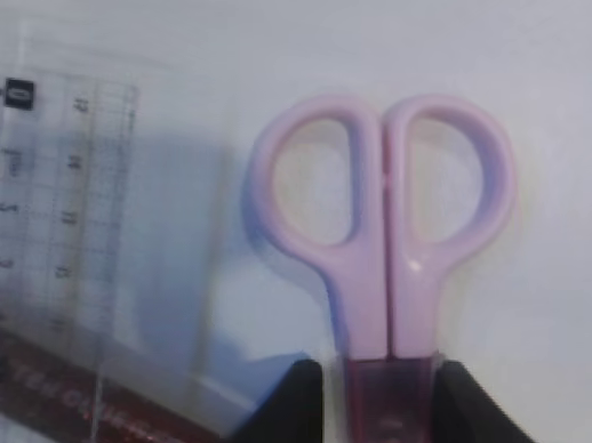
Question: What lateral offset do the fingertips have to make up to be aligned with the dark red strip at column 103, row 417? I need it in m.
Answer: left 0.047

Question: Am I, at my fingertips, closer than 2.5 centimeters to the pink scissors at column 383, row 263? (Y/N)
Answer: N

